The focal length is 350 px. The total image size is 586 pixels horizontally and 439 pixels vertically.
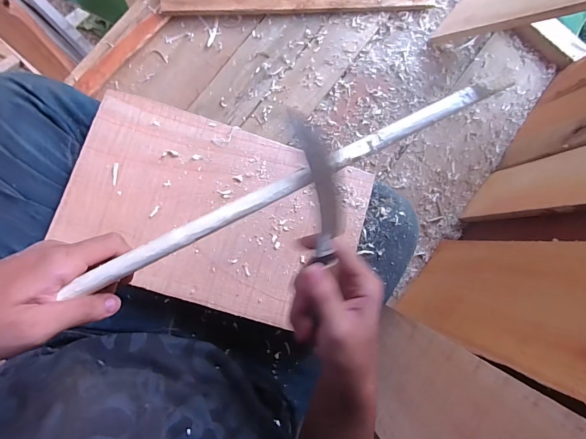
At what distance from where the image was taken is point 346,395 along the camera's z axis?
304 millimetres

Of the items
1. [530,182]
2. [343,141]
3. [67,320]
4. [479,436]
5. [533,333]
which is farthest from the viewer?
[343,141]

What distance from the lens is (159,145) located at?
0.40 meters

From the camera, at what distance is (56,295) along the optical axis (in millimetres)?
236

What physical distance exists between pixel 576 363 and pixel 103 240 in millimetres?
403

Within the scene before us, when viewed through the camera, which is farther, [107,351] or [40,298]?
[107,351]

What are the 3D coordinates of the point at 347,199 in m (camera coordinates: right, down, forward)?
(0.065, -0.023, 0.418)

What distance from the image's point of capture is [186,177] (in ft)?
1.30

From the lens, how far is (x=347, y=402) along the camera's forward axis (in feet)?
1.00

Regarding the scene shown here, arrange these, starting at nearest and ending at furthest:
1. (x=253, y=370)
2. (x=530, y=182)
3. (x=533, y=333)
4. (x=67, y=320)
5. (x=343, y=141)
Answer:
(x=67, y=320) < (x=533, y=333) < (x=253, y=370) < (x=530, y=182) < (x=343, y=141)

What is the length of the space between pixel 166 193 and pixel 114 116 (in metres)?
0.10

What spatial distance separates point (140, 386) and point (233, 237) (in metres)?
0.17

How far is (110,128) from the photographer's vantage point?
38.9 cm

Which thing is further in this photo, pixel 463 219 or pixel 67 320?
pixel 463 219

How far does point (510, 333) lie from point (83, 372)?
43.4 centimetres

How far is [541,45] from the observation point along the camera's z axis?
0.68m

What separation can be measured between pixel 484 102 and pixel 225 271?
60.6 centimetres

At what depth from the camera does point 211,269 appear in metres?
0.39

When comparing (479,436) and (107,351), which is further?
(107,351)

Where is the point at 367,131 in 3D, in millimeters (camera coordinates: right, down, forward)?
(140, -166, 659)

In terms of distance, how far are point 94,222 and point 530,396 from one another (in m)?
0.44

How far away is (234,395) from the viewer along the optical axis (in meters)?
0.38

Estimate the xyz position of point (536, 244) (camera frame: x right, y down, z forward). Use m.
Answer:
(0.304, 0.031, 0.436)
